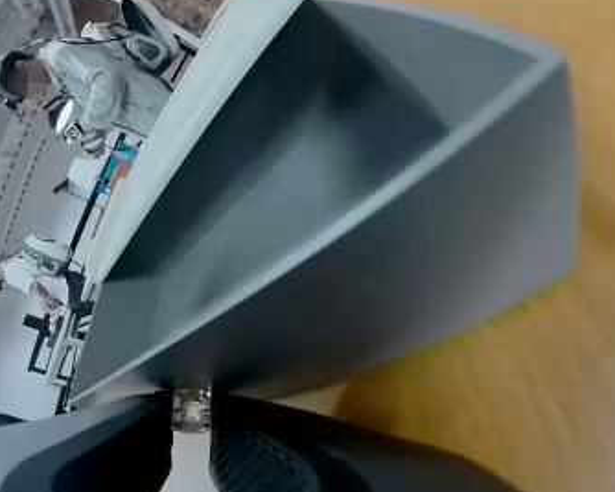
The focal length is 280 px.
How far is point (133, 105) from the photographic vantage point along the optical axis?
1073mm

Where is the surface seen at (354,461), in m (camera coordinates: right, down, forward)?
(0.015, 0.049, 0.058)

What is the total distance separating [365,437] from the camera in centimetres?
7.0

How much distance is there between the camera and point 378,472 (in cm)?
5.4

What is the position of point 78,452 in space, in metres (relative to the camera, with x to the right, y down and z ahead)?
(-0.048, 0.049, 0.039)

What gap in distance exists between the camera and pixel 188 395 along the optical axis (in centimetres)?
9.2

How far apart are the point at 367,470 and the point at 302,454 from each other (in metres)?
0.017

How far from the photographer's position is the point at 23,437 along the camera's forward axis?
0.035 m

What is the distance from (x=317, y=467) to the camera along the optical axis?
5.7 centimetres

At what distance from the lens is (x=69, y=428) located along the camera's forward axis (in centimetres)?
4.6

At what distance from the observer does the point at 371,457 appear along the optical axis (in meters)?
0.059

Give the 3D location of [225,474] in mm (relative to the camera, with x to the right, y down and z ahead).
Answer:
(-24, 86, 84)

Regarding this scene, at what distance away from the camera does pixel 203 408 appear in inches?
3.60
